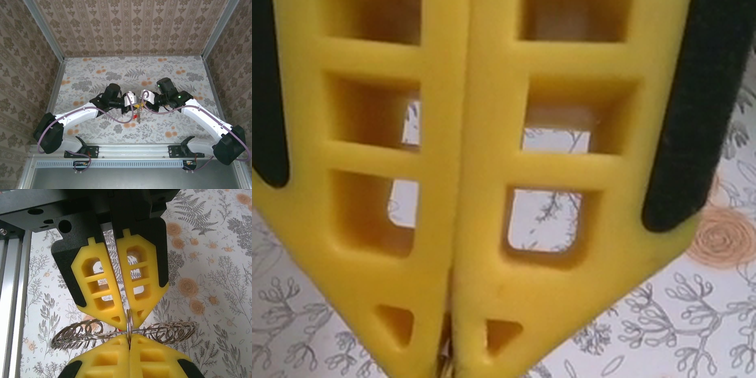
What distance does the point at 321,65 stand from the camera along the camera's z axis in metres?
0.065

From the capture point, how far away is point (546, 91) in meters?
0.068

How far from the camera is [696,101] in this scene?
64mm

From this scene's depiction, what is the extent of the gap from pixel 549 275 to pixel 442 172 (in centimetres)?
1.7

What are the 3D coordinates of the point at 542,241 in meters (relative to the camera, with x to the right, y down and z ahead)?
(0.019, 0.027, 0.331)

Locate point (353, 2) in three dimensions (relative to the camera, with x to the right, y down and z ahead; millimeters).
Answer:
(-16, -20, 69)

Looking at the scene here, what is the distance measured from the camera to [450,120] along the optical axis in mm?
66

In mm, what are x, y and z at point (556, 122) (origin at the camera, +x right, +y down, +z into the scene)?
(6, -8, 80)

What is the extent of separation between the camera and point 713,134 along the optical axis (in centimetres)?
6.5

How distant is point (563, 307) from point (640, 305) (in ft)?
0.793

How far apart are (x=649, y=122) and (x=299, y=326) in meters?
0.270

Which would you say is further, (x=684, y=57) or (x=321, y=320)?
(x=321, y=320)

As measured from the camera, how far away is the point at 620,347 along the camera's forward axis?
0.947ft

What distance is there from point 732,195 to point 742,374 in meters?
0.104

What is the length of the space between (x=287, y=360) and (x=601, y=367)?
14.6 centimetres

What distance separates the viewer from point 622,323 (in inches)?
11.71

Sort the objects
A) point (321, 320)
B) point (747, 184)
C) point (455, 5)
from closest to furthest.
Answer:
point (455, 5)
point (321, 320)
point (747, 184)

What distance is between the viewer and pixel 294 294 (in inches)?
12.22

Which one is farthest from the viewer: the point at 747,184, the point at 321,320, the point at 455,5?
the point at 747,184

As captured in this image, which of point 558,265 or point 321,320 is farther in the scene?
point 321,320

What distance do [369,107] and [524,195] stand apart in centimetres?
27.9

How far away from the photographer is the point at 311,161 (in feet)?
0.226
